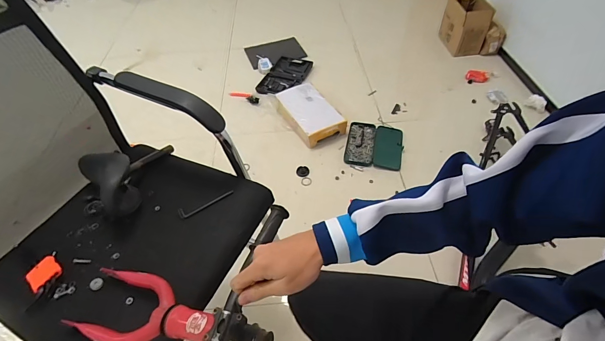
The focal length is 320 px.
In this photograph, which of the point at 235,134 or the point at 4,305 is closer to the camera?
the point at 4,305

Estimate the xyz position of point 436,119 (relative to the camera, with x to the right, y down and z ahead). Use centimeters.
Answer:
(63.2, -24.1, 152.4)

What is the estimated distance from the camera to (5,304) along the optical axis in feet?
1.996

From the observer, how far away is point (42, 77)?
0.711 metres

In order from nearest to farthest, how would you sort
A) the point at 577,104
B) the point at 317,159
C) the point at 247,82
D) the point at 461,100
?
the point at 577,104 → the point at 317,159 → the point at 461,100 → the point at 247,82

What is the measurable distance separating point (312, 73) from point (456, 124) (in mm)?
840

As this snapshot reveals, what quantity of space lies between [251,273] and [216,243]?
298mm

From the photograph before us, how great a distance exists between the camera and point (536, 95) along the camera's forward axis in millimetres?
1534

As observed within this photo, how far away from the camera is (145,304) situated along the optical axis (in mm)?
579

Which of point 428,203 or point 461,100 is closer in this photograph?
point 428,203

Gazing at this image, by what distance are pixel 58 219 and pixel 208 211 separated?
0.350m

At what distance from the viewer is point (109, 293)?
60.5 centimetres

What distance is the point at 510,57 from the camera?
1.771m

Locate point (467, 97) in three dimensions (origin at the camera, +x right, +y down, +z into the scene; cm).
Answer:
(81.4, -35.8, 159.6)

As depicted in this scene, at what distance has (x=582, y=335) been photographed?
0.322 m

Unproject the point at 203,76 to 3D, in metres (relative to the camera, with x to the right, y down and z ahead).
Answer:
(-0.590, -0.556, 1.919)

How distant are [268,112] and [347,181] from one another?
0.579 meters

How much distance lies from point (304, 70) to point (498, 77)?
1017 millimetres

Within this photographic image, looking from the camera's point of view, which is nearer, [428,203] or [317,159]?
[428,203]

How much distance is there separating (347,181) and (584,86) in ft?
4.414

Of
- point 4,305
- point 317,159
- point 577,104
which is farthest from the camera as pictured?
point 317,159

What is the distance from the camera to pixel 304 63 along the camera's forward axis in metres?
1.854

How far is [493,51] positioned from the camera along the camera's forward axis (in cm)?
185.5
